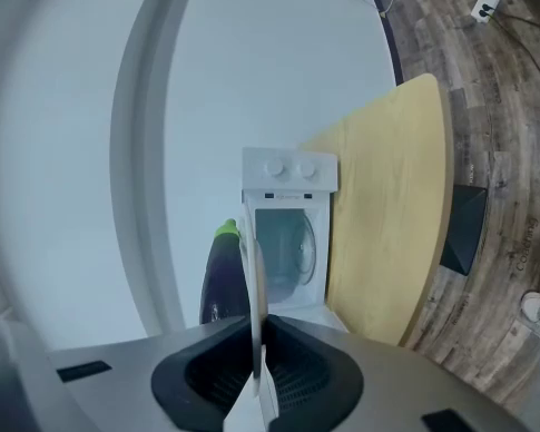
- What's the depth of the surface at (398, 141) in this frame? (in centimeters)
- 24.8 centimeters
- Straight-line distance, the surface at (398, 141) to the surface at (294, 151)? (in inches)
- 8.5 inches
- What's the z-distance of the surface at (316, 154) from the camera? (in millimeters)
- 399 millimeters
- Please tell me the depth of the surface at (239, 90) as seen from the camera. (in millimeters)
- 634 millimeters
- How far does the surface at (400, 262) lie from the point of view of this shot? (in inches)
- 9.8 inches
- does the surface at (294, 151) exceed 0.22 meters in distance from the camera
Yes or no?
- yes
